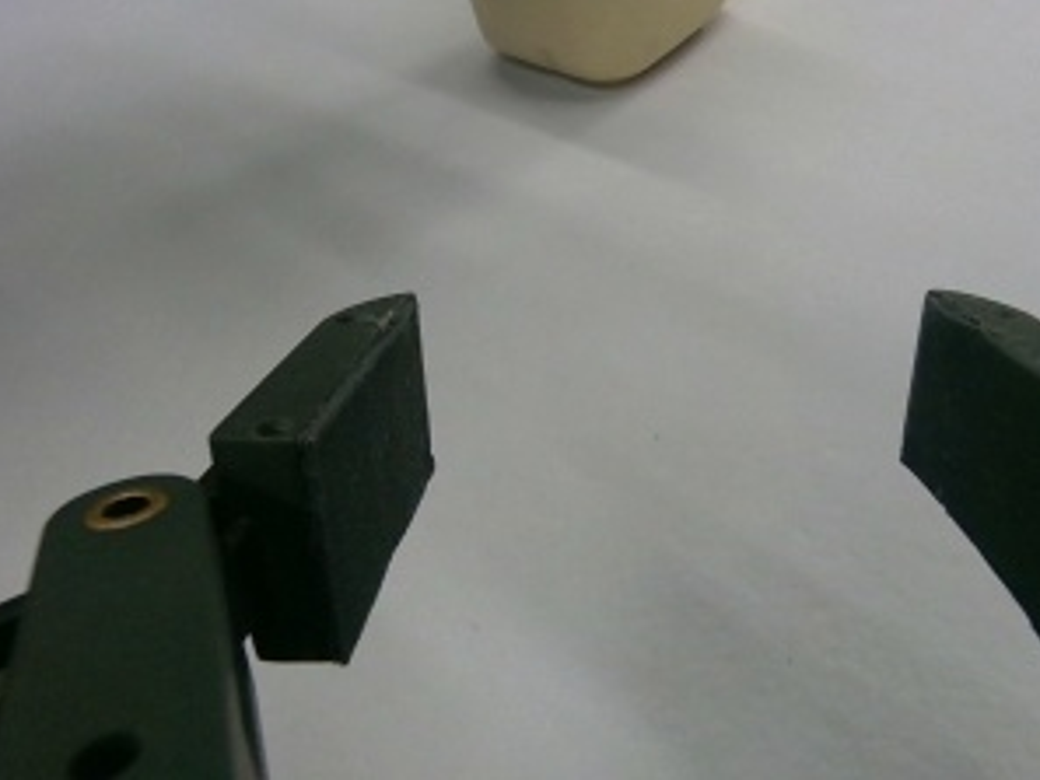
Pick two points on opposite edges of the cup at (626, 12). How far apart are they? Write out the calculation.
True size ≈ 9.3 cm
Opposite edges: (474, 12), (719, 12)
Size in pixels = 719 - 474 = 245 px
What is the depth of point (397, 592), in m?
0.165
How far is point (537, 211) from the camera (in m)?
0.244
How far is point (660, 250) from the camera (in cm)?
22.5
